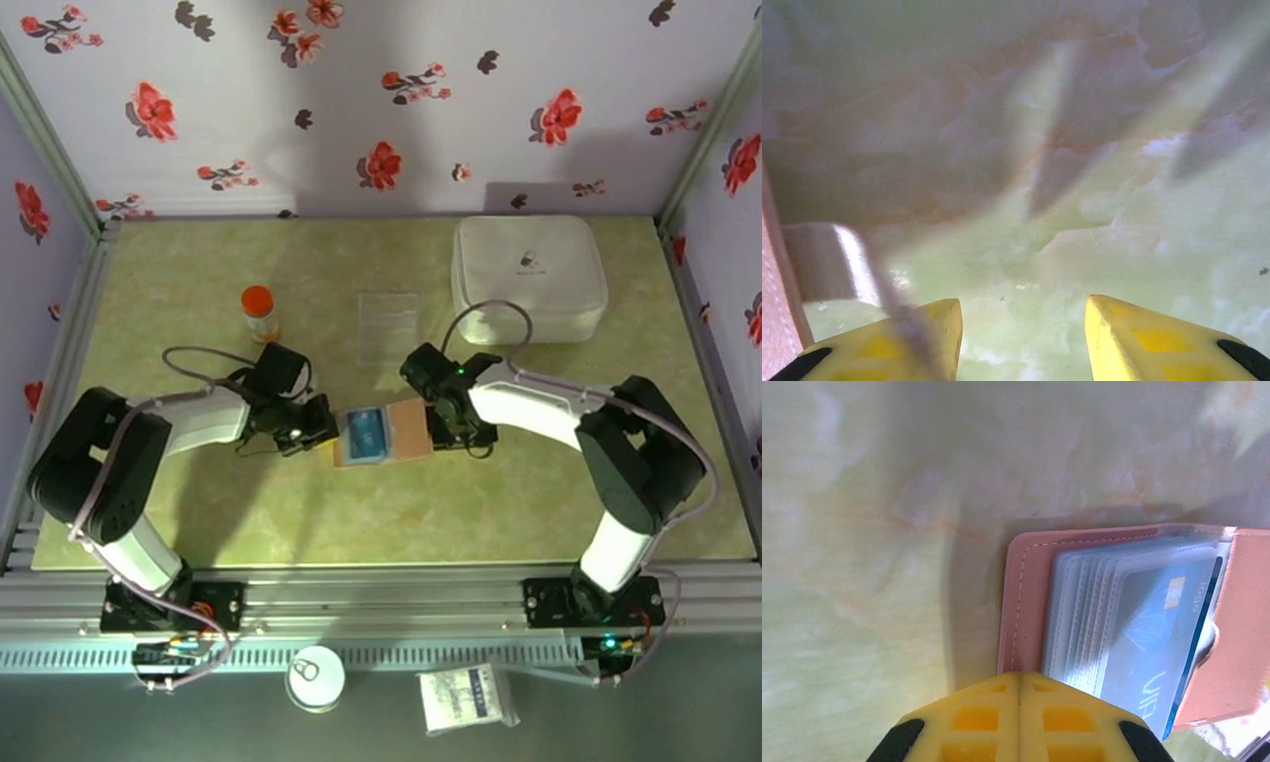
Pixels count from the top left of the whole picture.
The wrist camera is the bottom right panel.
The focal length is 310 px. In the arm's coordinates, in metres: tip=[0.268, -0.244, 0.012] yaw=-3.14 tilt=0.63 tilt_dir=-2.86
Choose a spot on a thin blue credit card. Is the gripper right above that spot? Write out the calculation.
Thin blue credit card: pixel (1151, 635)
Spot straight below the gripper: (1019, 668)
Offset right in the picture: about 0.041 m
Offset up in the picture: about 0.007 m
Picture right, in the arm's axes = (cos(yaw), sin(yaw)) = (cos(-3.14), sin(-3.14)) = (-1.000, -0.002)
Picture up, in the arm's axes = (-sin(yaw), cos(yaw)) = (0.002, -1.000)
Move = offset right * picture right + offset up * picture up = 0.041 * (-1.000, -0.002) + 0.007 * (0.002, -1.000) = (-0.041, -0.007) m
Goal = tip + move = (0.268, -0.244) + (-0.041, -0.007) = (0.227, -0.251) m
Distance to move = sqrt((-0.041)^2 + (-0.007)^2) = 0.042 m
Lined up (within 0.02 m)? 0.042 >= 0.02, so no
